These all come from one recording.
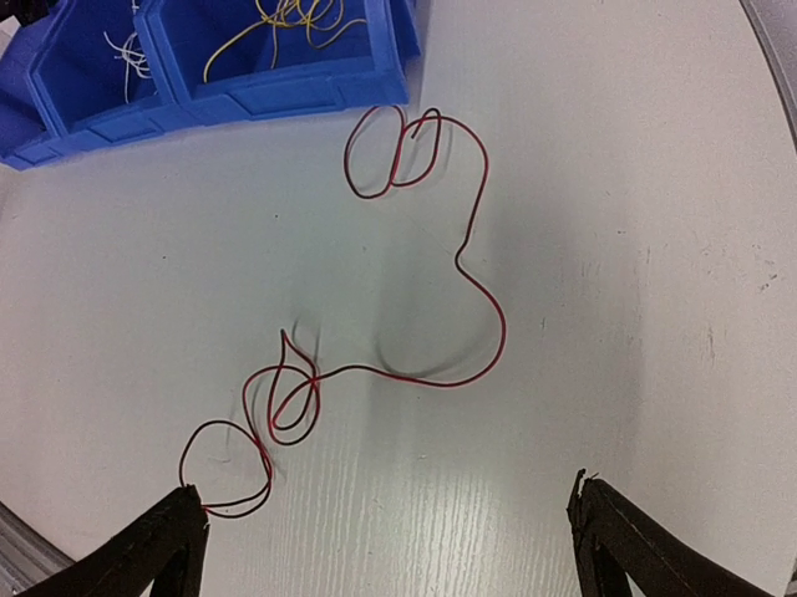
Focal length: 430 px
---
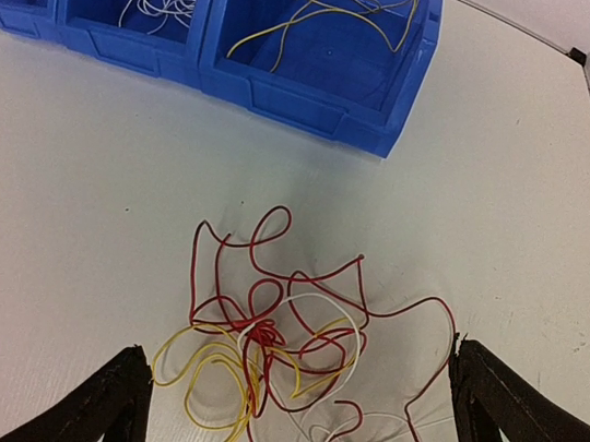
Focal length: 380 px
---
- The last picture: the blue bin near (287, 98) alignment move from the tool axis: 0.3 in to the left, 0.9 in up
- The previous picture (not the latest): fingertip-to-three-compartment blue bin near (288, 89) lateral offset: 2.3 in to the left
